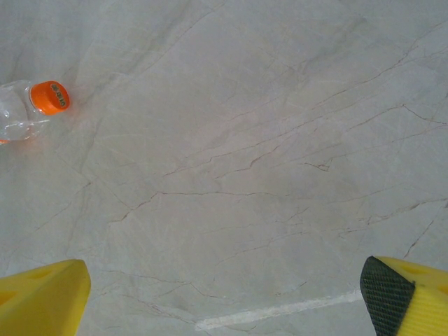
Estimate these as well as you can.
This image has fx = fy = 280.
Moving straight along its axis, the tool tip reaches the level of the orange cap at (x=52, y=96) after 19.5 centimetres.
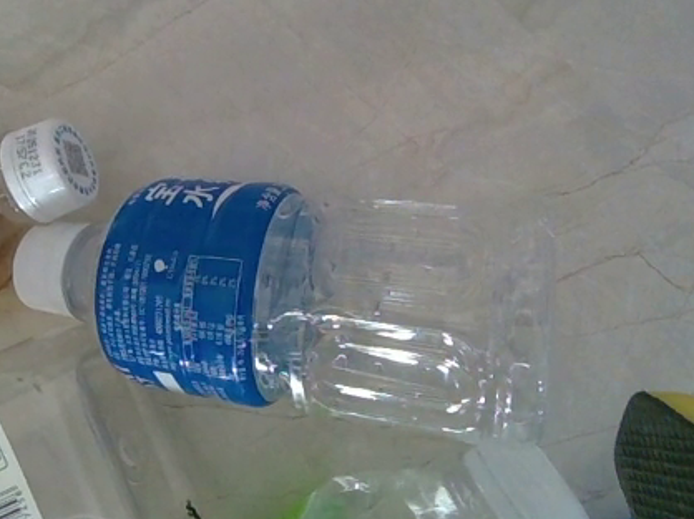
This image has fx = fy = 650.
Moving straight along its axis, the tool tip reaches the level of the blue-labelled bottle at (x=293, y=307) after 6.7 centimetres.
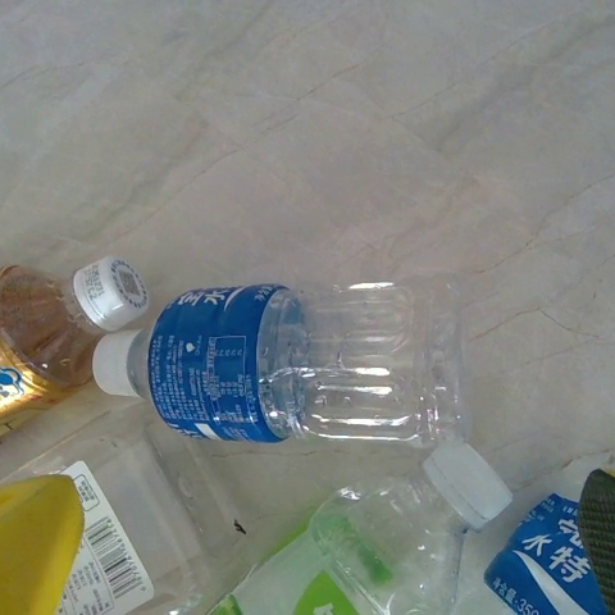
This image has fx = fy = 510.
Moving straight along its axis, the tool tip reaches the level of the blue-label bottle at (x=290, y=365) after 8.5 centimetres.
